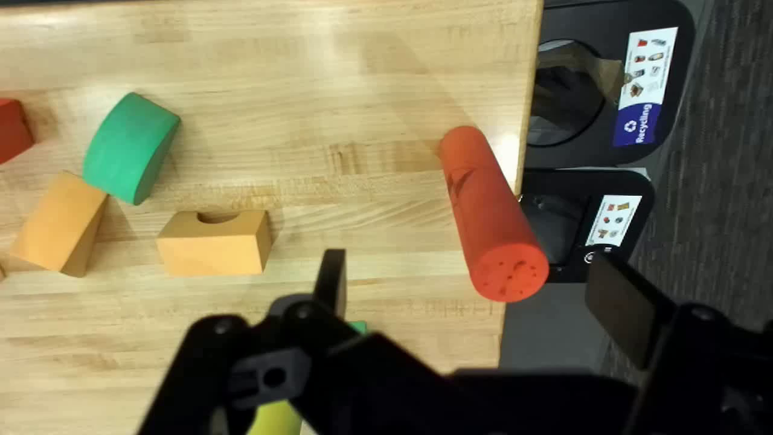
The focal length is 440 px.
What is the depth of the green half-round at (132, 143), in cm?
30.9
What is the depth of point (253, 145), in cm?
33.8
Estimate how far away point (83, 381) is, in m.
0.473
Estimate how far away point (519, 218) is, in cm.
22.5
